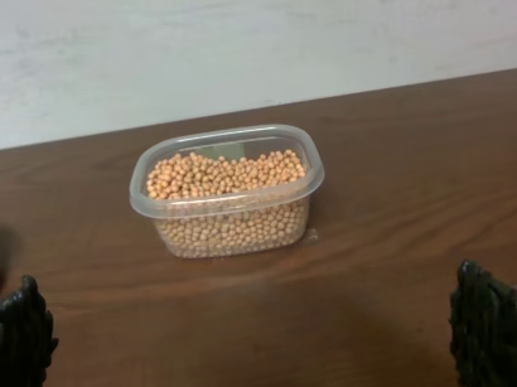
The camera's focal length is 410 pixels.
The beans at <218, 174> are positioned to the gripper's left.
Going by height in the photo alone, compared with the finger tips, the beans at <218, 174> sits higher.
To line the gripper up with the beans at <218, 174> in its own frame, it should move 0.021 m to the left and 0.086 m down.
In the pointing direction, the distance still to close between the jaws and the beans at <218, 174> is 0.261 m.
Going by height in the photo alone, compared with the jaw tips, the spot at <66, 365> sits lower.
